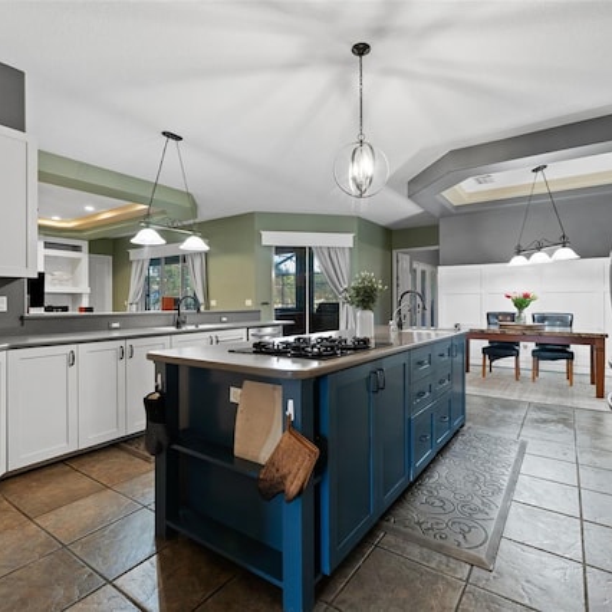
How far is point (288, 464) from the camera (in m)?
1.368
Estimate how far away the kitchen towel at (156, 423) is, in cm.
177.3
